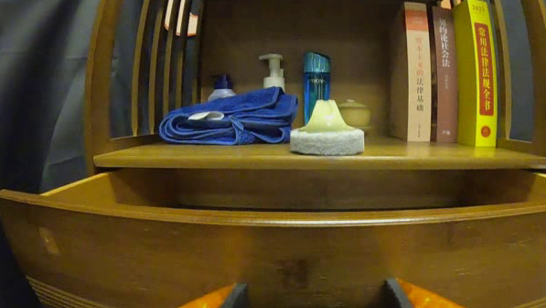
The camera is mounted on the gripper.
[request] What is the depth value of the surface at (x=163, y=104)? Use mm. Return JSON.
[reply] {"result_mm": 511}
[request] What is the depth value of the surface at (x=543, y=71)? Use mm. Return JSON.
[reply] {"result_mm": 241}
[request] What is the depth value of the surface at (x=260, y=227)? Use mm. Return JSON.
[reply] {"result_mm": 142}
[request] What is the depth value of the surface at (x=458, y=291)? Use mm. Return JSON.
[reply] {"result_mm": 135}
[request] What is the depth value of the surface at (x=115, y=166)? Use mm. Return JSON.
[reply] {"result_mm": 326}
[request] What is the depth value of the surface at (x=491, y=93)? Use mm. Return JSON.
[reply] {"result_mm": 362}
